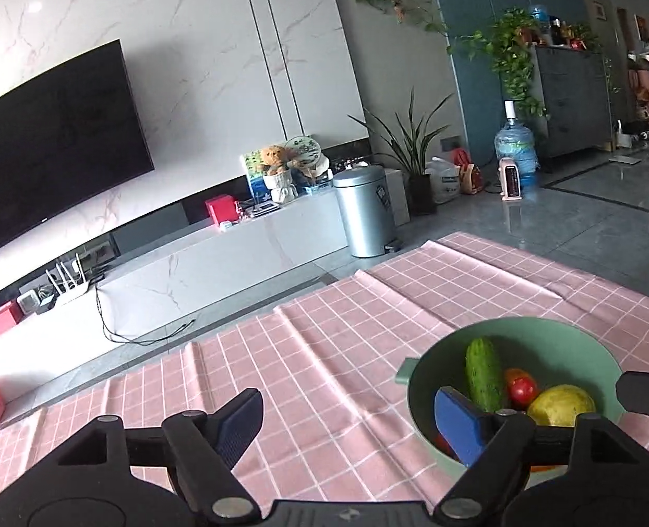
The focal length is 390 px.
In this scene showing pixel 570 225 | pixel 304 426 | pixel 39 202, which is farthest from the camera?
pixel 570 225

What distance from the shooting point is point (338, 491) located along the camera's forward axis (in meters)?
0.323

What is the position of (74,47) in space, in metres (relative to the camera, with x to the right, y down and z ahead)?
(-1.243, -1.103, 1.408)

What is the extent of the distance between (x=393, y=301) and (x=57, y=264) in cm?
180.9

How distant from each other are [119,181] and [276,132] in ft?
2.776

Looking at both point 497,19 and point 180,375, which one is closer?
point 180,375

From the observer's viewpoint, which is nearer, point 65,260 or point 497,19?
point 65,260

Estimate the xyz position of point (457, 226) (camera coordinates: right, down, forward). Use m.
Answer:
(0.691, -0.203, 1.958)

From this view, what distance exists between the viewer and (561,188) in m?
2.162

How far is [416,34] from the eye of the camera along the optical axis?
84.58 inches

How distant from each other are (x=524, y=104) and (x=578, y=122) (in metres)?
0.640

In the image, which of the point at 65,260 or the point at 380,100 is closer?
the point at 65,260

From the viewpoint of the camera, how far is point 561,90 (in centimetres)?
235.7

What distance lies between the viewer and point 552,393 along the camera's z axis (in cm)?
28.6

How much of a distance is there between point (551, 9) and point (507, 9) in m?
0.696

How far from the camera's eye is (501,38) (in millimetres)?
2206

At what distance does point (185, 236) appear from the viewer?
188.1cm

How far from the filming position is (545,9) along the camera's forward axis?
97.67 inches

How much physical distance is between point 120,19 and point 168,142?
744mm

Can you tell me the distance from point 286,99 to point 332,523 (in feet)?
7.000

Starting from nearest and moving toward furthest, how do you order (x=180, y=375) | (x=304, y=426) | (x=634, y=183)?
(x=304, y=426) → (x=180, y=375) → (x=634, y=183)

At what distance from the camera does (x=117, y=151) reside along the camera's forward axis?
1.595m

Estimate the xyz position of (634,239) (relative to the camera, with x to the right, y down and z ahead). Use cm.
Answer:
(139.3, -15.0, 135.5)
